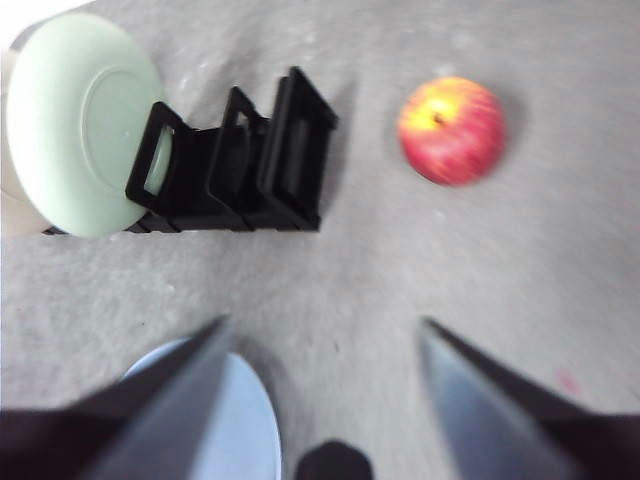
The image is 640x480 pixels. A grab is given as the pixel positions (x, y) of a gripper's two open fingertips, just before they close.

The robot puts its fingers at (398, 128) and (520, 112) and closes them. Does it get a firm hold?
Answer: Yes

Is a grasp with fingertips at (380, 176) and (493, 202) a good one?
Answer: No

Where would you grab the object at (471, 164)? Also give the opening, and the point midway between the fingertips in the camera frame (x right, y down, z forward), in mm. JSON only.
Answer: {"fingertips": [[395, 165], [516, 112]], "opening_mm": 90, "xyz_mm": [91, -71, 328]}

